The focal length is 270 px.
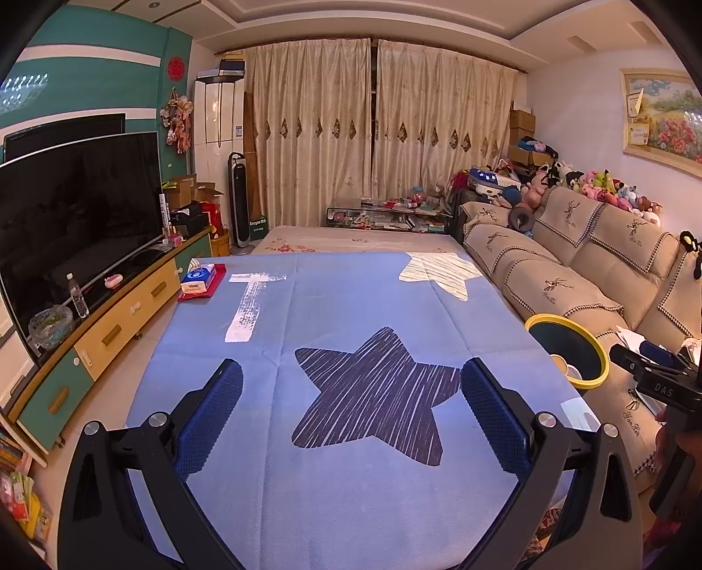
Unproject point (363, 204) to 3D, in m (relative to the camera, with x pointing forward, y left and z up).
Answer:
(2.763, -0.160, 0.894)

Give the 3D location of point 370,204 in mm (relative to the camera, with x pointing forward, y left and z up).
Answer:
(2767, -230, 896)

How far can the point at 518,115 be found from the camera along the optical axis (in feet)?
6.732

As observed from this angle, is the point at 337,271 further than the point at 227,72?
No

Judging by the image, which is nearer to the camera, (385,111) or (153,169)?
(153,169)

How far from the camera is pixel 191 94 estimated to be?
174.9 cm

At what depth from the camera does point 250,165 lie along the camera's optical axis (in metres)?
2.529

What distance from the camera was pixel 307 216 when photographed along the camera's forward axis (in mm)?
2913

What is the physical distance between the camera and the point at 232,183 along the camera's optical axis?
7.107 feet

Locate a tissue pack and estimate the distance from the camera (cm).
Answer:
(198,279), 39.0 cm

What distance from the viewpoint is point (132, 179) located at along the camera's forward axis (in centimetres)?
132.2

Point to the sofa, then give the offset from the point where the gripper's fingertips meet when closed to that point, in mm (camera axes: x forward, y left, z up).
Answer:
(571,281), offset (956, -1194, 78)

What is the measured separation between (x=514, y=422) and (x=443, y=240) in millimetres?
2554

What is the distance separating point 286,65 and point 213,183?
154.1cm

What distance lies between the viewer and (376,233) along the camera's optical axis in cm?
250.3

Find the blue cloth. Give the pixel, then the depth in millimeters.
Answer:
(351, 298), 408 millimeters

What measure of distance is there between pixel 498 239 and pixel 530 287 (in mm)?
603

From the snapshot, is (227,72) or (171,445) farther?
(227,72)

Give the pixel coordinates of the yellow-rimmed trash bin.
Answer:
(588, 351)

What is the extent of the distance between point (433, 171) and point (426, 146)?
29.4 centimetres

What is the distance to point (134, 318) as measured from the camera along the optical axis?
123.8 centimetres
